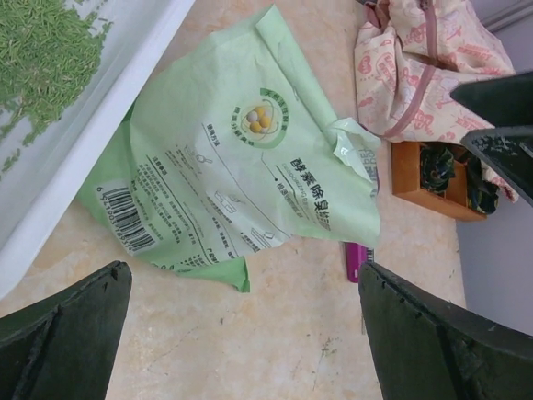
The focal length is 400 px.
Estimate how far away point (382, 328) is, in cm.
12.3
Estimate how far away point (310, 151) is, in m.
0.324
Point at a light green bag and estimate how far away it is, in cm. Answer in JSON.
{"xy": [232, 169], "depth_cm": 30.8}
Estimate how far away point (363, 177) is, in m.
0.343
